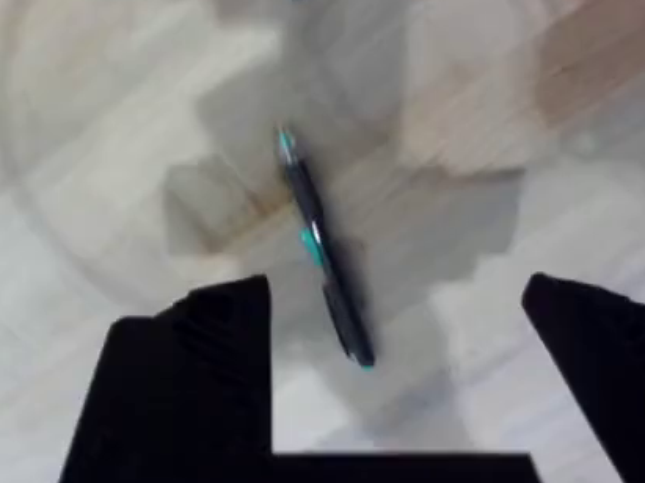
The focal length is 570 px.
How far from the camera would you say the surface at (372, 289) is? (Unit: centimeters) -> about 32.4 cm
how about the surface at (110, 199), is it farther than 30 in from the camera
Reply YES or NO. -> NO
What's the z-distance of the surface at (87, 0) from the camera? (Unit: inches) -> about 10.2 in
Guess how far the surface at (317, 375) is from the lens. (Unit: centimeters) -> about 33.7 cm
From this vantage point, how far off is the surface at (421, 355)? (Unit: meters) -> about 0.341 m
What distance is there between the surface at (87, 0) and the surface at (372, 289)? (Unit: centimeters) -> about 20.6 cm
